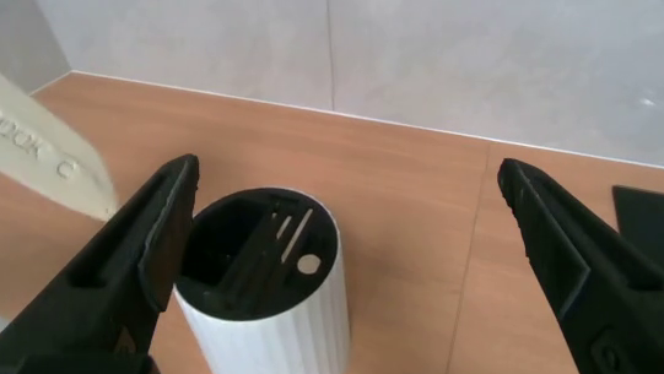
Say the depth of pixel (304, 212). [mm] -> 368 millimetres.
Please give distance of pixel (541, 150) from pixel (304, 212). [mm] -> 547 millimetres.
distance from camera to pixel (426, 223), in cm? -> 64.6 centimetres.
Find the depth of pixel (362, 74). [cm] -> 77.3 centimetres.
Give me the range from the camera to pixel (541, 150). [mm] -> 728 millimetres.
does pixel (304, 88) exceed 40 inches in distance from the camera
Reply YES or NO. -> NO.
